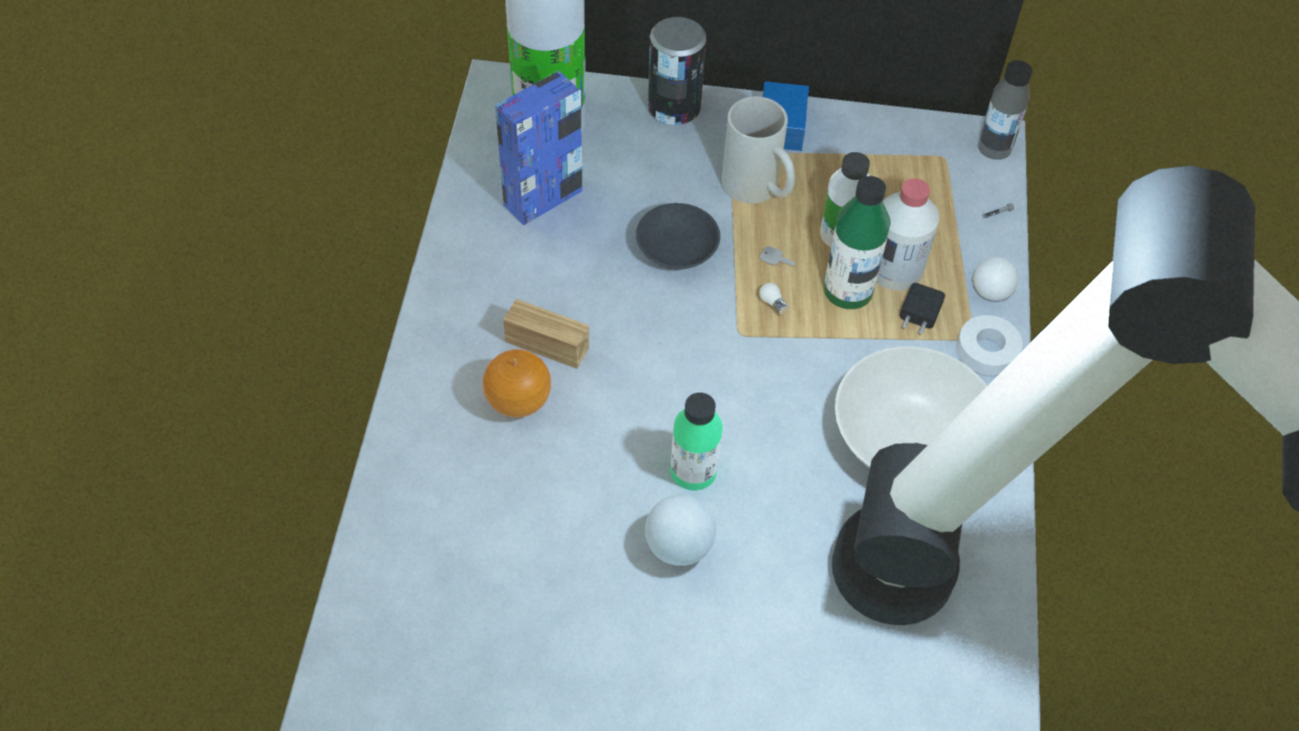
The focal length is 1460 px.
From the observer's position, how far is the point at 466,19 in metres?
2.835

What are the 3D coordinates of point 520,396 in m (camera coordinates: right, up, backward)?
(-0.133, -0.032, -1.494)

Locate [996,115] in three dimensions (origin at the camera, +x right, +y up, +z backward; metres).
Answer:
(0.410, 0.295, -1.719)

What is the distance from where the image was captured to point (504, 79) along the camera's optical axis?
182.9 cm

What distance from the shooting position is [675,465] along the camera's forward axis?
1.475 m

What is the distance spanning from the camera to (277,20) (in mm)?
2820

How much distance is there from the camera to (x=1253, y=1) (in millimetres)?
2926

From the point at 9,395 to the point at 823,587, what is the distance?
148.5cm

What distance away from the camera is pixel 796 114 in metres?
1.754

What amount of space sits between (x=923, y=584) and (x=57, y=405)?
153.0 centimetres

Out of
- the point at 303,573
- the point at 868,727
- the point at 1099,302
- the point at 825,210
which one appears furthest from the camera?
the point at 303,573

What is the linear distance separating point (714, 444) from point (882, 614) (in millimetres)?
230

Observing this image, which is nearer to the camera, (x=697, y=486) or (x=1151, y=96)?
(x=697, y=486)

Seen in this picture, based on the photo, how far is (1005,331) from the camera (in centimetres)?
159.7

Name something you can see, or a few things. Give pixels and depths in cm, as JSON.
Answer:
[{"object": "ball", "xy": [680, 530], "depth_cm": 139.5}, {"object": "bottle", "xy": [1006, 111], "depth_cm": 170.7}]

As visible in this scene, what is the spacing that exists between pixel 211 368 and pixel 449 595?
1084 mm

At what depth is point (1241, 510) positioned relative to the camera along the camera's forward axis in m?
2.250

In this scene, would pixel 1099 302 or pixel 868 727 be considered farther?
pixel 868 727
